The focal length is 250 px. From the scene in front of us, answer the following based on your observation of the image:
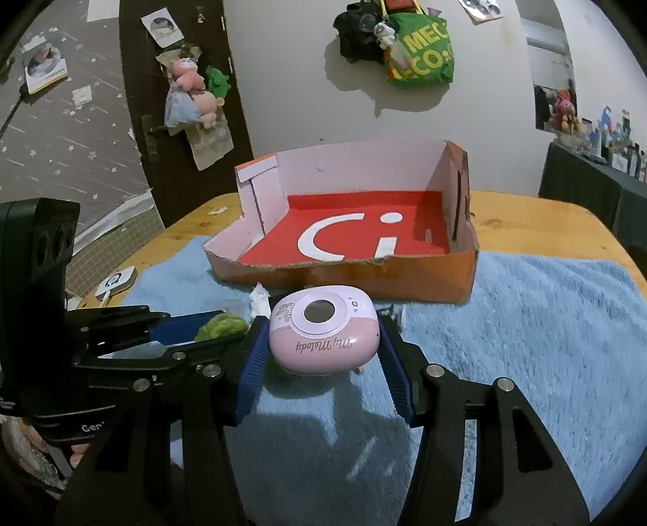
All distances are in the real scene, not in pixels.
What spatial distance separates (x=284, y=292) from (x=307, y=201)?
21.1 centimetres

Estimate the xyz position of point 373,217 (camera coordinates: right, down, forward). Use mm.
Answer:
(77, -59, 359)

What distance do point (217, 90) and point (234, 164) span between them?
513 millimetres

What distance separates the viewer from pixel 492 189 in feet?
3.548

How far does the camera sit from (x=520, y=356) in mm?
132

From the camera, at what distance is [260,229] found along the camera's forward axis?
37.2 centimetres

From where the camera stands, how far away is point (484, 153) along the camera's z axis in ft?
3.286

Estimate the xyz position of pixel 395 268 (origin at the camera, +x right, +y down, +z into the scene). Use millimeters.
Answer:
(55, 7, 180)

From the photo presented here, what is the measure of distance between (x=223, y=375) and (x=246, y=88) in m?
1.767

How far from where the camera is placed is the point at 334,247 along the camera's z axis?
307 millimetres

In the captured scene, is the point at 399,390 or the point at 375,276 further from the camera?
the point at 375,276

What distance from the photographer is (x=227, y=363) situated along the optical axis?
0.261 feet

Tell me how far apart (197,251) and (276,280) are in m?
0.219

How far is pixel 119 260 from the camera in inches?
32.24

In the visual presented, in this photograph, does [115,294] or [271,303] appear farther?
[115,294]

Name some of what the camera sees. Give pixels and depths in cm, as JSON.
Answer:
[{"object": "green ball", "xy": [220, 326], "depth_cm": 14.1}]

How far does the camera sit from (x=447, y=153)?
0.974ft

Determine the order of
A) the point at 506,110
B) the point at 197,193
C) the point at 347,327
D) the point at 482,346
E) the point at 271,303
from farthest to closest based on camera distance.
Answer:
1. the point at 197,193
2. the point at 506,110
3. the point at 271,303
4. the point at 482,346
5. the point at 347,327
